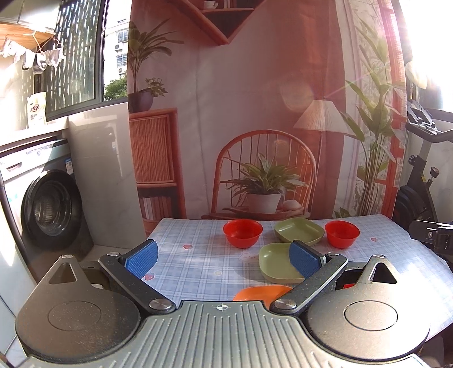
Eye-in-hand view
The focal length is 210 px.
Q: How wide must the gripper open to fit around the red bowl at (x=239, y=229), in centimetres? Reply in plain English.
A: Close to 10.9 cm.
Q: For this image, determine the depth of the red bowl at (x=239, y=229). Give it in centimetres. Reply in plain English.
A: 66.5 cm from the camera.
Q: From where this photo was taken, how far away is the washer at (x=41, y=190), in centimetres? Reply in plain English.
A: 93.1 cm.
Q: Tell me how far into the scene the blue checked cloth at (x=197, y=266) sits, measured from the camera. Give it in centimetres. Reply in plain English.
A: I'd estimate 53.7 cm.
